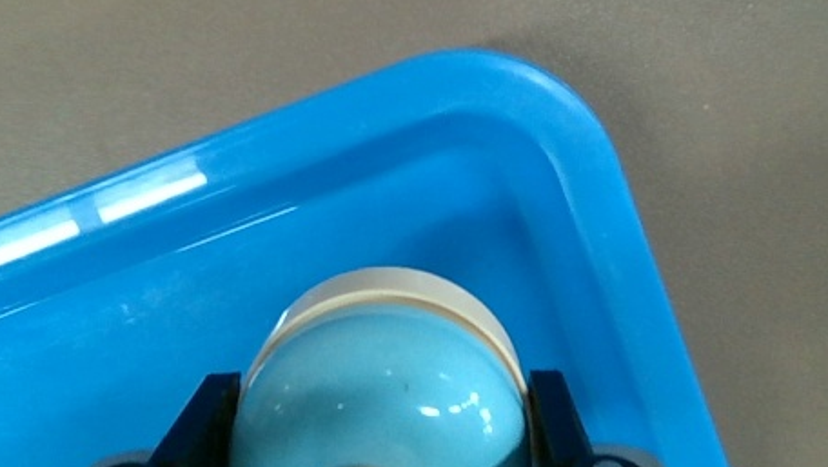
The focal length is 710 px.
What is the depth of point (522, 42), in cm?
18.9
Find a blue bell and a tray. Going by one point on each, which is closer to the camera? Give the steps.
Blue bell: at (385, 433), depth ≈ 12.1 cm
Tray: at (607, 233), depth ≈ 16.1 cm
Compare the depths: 12.1 < 16.1
Answer: blue bell
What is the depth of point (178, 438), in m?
0.127
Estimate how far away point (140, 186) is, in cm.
16.3
